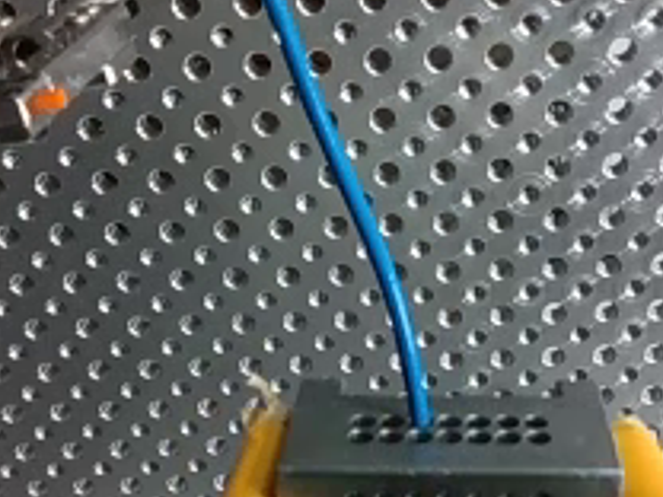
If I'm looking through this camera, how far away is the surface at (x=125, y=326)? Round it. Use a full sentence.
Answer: Seen from the camera, the surface at (x=125, y=326) lies at a depth of 38 centimeters.
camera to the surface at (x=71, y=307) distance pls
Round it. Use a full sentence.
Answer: From where the picture was taken, the surface at (x=71, y=307) is about 38 centimeters away.
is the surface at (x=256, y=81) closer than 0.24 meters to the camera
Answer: No
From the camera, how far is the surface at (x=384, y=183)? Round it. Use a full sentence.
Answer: Relative to the camera, the surface at (x=384, y=183) sits at a depth of 34 centimeters.
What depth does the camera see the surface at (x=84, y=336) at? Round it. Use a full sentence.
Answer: The surface at (x=84, y=336) has a depth from the camera of 39 centimeters.
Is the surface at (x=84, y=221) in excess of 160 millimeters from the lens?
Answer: Yes
